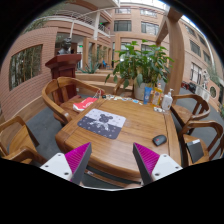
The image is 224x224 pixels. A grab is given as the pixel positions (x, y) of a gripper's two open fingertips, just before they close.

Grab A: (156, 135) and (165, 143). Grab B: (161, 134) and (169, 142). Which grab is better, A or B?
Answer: A

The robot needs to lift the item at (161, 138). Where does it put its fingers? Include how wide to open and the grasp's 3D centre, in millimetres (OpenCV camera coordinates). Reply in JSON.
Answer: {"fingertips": [[152, 137], [159, 146]], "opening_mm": 73, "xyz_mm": [231, 158, 397]}

